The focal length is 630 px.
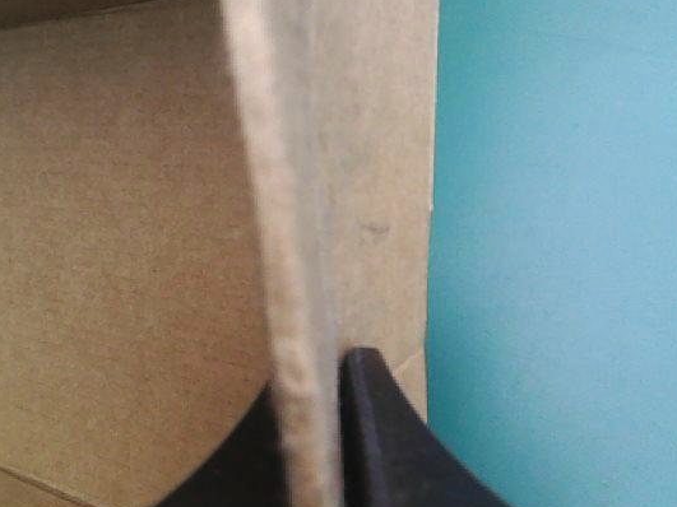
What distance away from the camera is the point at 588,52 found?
39.5 cm

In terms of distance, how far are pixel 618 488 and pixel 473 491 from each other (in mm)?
290

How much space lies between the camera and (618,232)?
358 millimetres

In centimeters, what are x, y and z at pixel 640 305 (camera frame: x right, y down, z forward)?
(16.1, 2.7, 34.4)

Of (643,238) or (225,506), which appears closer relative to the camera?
(225,506)

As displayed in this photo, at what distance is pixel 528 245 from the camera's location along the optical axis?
0.37 m

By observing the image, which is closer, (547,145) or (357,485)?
(357,485)

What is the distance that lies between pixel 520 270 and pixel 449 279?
0.133 feet

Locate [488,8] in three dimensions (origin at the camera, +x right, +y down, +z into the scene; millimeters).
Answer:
(101, -165, 422)

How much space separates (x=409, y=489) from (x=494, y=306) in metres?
0.30

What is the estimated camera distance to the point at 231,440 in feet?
0.28

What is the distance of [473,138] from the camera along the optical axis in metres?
0.40

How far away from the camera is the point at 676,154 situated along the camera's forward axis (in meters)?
0.36

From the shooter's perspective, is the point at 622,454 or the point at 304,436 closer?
the point at 304,436

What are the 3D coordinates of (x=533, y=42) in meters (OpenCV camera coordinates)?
(0.125, -0.136, 0.406)

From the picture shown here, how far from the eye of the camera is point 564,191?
1.222 feet

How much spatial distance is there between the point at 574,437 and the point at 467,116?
0.651 ft

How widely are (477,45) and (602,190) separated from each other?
0.418 ft

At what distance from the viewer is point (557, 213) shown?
37.0 cm

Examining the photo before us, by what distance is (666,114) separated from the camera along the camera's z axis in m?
0.37

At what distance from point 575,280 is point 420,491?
1.006 ft
